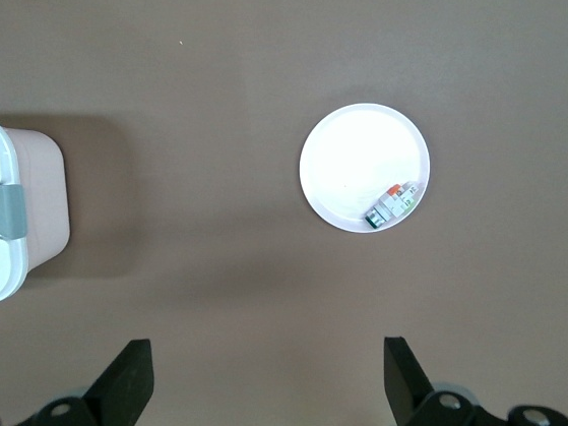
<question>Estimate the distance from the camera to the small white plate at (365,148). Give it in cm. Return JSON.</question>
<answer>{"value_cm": 56.8}</answer>
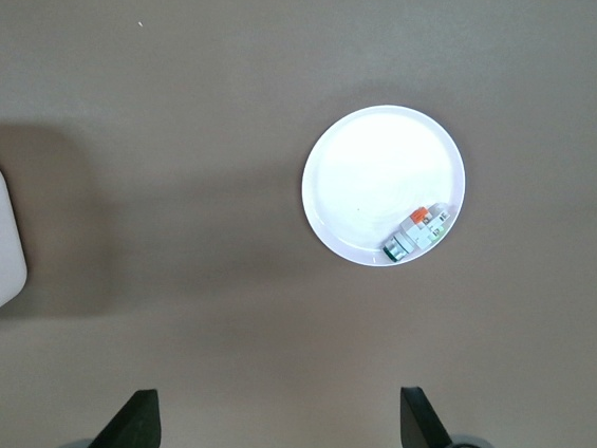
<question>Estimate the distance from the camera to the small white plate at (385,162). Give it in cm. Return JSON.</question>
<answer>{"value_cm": 46.7}</answer>
